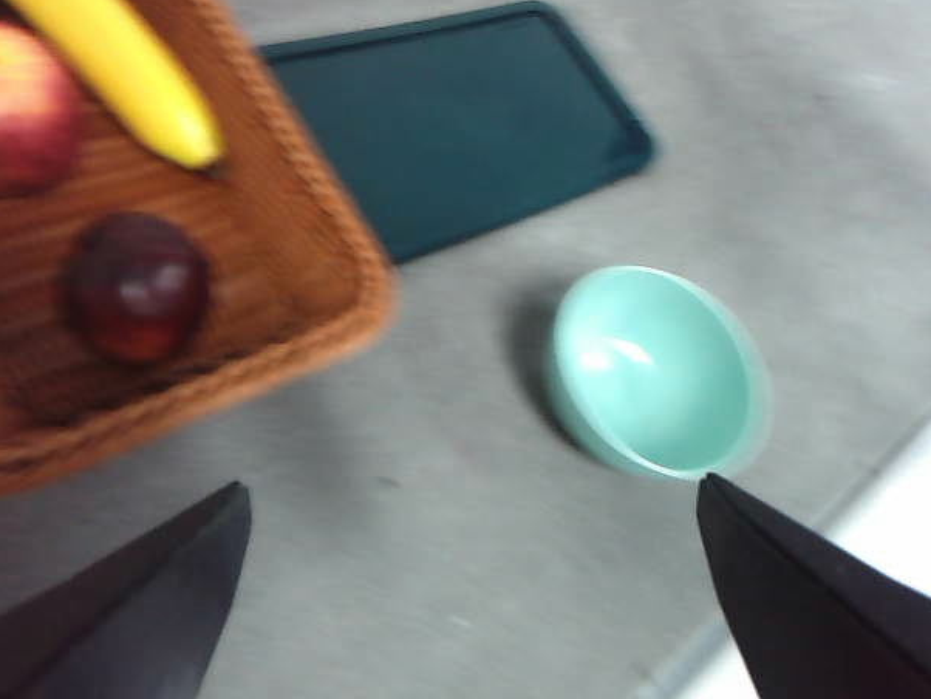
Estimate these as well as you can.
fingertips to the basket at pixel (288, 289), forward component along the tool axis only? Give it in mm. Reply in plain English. The approach-axis offset between the TCP and the basket at pixel (288, 289) is 243 millimetres.
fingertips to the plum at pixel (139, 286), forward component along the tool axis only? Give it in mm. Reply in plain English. The approach-axis offset between the TCP and the plum at pixel (139, 286) is 169 millimetres.
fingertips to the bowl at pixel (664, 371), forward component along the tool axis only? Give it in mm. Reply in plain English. The approach-axis offset between the TCP and the bowl at pixel (664, 371) is 294 millimetres.
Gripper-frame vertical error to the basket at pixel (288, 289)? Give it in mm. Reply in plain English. The up/down move of the end effector in its own frame that lines it up with the basket at pixel (288, 289) is 38 millimetres down.
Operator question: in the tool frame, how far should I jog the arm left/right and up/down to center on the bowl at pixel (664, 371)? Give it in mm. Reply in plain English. Aligning the claw with the bowl at pixel (664, 371) in the gripper frame takes 115 millimetres to the right and 107 millimetres down.
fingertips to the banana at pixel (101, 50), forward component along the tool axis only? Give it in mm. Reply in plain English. The approach-axis offset between the TCP and the banana at pixel (101, 50) is 258 millimetres.
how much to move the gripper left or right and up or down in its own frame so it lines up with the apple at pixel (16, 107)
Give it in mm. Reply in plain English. The sideways and vertical offset from the gripper's axis to the apple at pixel (16, 107) is 192 millimetres to the left and 55 millimetres up.
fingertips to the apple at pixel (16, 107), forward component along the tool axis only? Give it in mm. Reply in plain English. The approach-axis offset between the TCP and the apple at pixel (16, 107) is 201 millimetres.
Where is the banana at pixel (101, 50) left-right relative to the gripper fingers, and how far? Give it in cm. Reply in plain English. Centering the tool tip on the banana at pixel (101, 50) calls for a sideways translation of 18.1 centimetres to the left.
